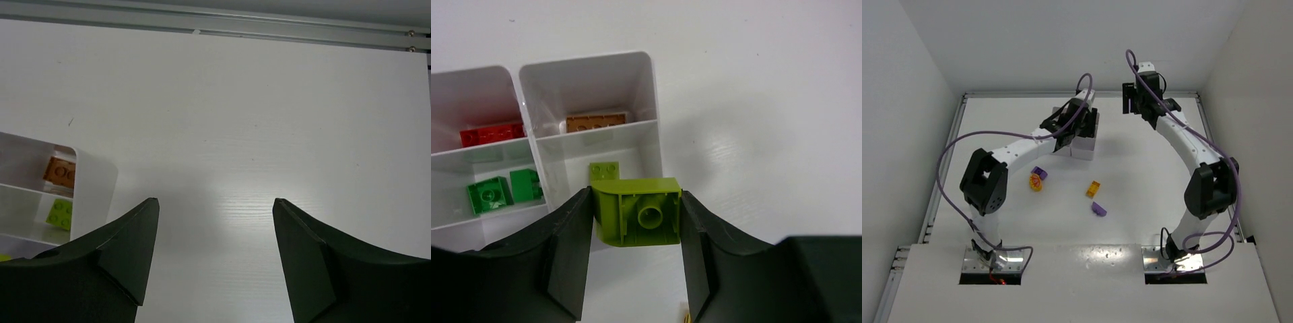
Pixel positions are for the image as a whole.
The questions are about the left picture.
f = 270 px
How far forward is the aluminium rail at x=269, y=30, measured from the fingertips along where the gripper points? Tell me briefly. 354 millimetres more.
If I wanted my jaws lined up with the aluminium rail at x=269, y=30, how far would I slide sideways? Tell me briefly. Approximately 85 millimetres to the right.
